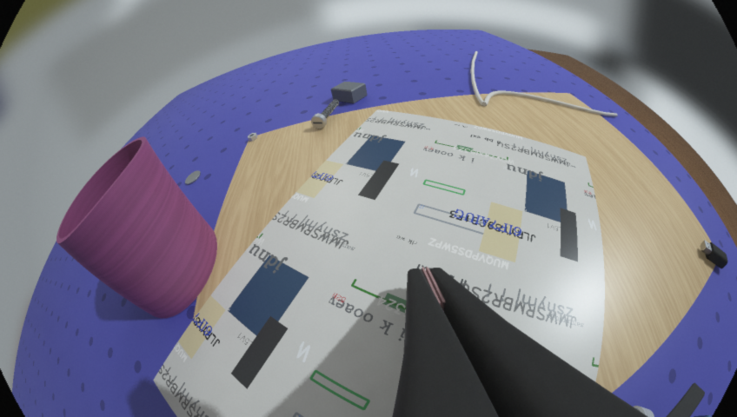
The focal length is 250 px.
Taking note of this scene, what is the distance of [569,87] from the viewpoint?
266 mm

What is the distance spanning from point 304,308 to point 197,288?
0.075 meters

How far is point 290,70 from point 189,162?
30.4 centimetres

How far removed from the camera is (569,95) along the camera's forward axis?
0.795 ft

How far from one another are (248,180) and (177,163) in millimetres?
163

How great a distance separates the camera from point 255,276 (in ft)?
0.431

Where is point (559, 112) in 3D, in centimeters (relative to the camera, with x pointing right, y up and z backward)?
(21.8, 11.0, -21.2)

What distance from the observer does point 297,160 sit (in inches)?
8.00

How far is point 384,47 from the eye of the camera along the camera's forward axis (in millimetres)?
469

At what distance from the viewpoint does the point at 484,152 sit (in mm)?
176

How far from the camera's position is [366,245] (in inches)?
5.37

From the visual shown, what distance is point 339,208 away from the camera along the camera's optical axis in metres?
0.158

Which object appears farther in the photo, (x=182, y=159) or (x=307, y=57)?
(x=307, y=57)

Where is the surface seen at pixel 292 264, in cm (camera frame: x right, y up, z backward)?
(-4.3, -3.2, -13.4)

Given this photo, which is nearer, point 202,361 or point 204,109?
point 202,361

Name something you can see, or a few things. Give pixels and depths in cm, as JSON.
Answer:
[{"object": "bolt", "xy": [321, 118], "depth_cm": 22.4}, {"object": "coin", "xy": [192, 177], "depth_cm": 21.9}, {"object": "block", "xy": [349, 92], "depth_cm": 25.6}, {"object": "mug", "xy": [140, 233], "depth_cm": 8.7}, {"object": "nut", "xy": [252, 136], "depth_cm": 24.2}]

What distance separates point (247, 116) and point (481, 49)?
46.3 centimetres
